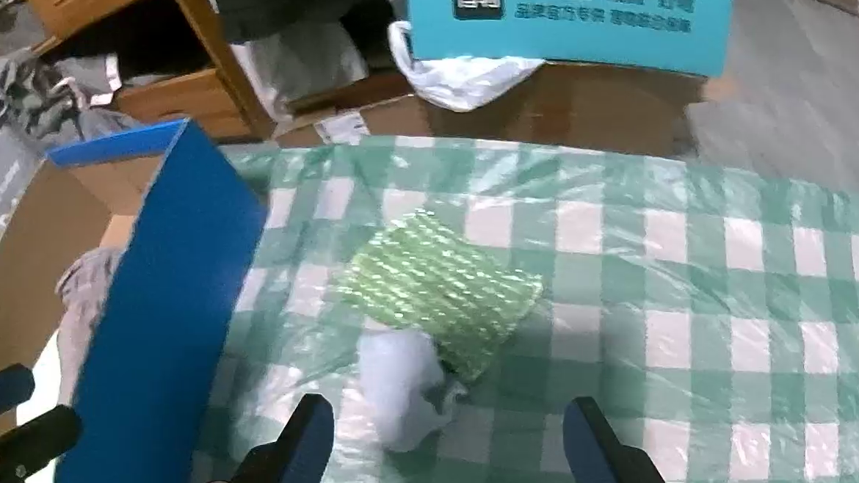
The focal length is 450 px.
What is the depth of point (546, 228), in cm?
28.8
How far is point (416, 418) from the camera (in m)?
0.219
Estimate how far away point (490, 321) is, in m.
0.262
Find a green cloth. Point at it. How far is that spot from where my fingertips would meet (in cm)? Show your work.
Where the fingertips would meet: at (450, 416), depth ≈ 12.9 cm
Green cloth: at (418, 275), depth ≈ 27.2 cm
Ahead = object depth - fingertip depth = 27.2 - 12.9 = 14.3 cm
Right of the fingertips ≈ -1.8 cm
Down from the fingertips ≈ -4.6 cm
Straight-line distance = sqrt(ahead^2 + right^2 + down^2) = sqrt(14.3^2 + (-1.8)^2 + (-4.6)^2) = 15.1 cm
